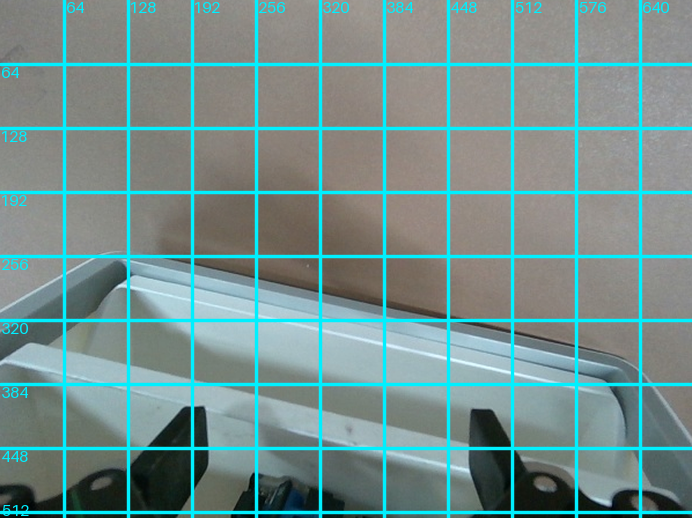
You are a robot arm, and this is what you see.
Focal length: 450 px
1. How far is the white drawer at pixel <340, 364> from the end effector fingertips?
0.061 metres
